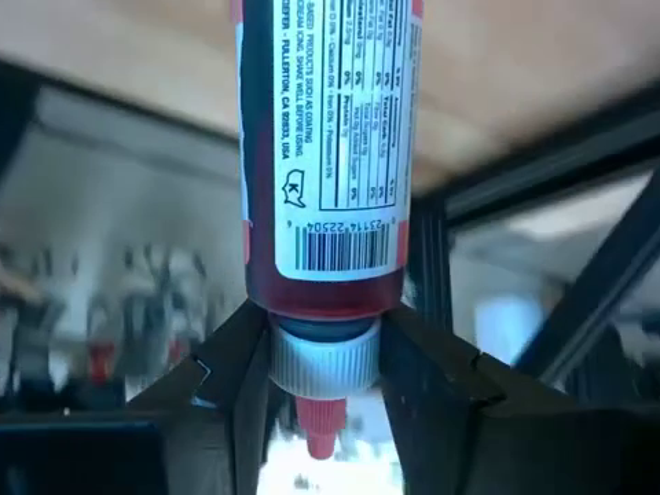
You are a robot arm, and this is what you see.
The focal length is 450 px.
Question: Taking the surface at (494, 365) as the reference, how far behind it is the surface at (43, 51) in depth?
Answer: Depth difference is 0.165 meters.

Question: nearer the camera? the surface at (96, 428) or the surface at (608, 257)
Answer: Going with the surface at (96, 428).

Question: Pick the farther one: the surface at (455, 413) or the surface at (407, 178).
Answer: The surface at (407, 178) is the farther one.

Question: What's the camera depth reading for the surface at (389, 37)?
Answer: Its depth is about 0.074 meters.

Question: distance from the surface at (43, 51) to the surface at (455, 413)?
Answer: roughly 0.284 meters

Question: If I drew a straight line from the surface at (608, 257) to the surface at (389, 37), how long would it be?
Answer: I get 0.239 meters.

